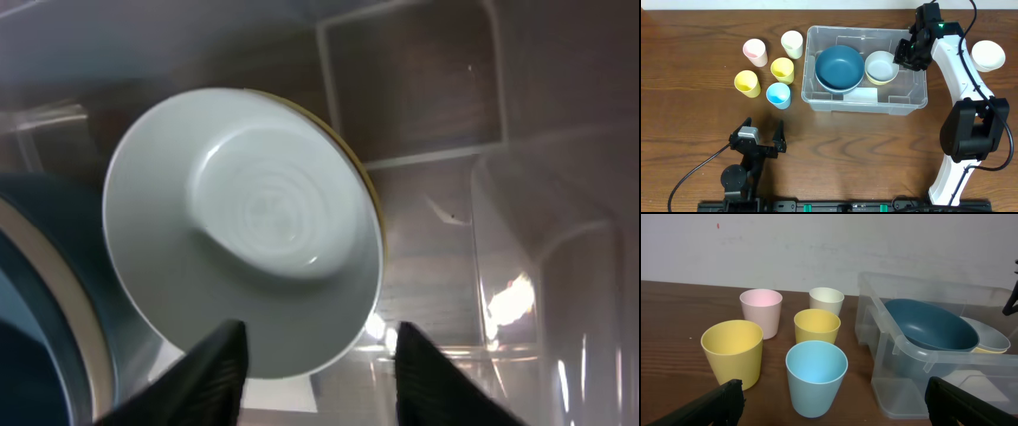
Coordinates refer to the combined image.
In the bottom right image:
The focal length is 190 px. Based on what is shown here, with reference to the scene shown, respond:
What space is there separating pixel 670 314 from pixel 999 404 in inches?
24.24

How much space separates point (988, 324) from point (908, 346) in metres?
0.436

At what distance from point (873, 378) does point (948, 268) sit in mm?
518

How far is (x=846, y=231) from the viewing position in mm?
529

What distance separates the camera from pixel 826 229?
0.520 m

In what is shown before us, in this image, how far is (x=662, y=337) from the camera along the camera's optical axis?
1.139 ft

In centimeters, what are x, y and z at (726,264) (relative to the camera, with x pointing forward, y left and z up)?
(53.7, 29.6, 16.0)

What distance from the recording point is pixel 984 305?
476 mm

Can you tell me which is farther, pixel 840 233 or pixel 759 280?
pixel 759 280

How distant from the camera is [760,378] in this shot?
302 millimetres

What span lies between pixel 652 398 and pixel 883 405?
0.314 meters

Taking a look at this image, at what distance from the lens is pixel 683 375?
0.936ft

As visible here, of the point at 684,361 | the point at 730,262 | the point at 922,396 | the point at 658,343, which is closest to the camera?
the point at 922,396

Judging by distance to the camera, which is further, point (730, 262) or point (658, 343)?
point (730, 262)

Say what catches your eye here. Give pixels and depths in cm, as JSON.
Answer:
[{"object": "blue cup", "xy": [816, 375], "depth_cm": 28.7}]

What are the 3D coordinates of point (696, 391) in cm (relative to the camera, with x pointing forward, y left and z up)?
(26.7, 18.9, -10.0)

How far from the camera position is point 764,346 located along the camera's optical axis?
367 millimetres

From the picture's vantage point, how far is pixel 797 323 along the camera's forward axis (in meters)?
0.304
